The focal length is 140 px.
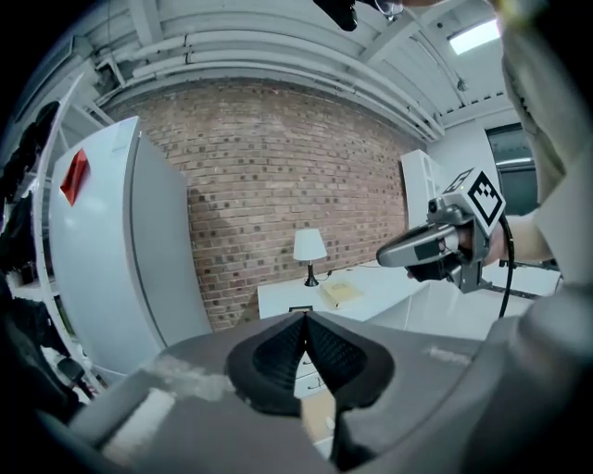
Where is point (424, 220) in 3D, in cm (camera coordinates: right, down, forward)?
(132.8, -20.2, 117.2)

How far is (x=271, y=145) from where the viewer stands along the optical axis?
892mm

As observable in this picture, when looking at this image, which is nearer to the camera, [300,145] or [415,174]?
[300,145]

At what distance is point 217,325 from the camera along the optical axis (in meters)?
0.84

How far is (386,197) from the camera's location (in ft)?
4.26

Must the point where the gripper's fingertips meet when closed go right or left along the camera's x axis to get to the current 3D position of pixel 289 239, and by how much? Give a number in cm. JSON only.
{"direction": "left", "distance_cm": 7.2}

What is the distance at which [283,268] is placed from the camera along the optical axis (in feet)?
3.24

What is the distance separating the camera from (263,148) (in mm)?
875

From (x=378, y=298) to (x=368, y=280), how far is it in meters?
0.25

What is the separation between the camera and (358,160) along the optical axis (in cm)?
114.7

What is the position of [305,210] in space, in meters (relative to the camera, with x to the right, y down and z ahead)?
(0.049, -0.216, 1.012)

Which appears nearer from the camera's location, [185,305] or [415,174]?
[185,305]

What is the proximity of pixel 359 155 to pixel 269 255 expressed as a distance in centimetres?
123.3

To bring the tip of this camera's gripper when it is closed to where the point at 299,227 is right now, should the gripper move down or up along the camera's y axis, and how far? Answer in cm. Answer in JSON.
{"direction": "up", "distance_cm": 14.5}

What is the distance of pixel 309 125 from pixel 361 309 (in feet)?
4.43

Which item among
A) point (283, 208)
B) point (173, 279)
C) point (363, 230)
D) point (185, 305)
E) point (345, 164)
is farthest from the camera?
point (363, 230)

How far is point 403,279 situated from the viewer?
80.4 cm

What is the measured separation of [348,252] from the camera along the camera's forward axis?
116.9 centimetres

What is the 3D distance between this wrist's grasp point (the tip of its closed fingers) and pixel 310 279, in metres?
0.80

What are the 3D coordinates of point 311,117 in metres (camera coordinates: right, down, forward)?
(0.113, -1.057, 0.969)

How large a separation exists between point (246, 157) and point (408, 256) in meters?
1.03

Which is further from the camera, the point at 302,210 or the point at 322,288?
the point at 302,210

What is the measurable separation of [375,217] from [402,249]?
4.235 feet

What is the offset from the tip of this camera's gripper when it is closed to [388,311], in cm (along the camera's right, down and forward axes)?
(46.6, 32.5, 50.5)

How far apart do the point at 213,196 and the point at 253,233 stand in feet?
1.18

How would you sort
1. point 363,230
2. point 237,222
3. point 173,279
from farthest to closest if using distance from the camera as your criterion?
point 363,230
point 237,222
point 173,279

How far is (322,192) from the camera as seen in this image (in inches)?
41.29
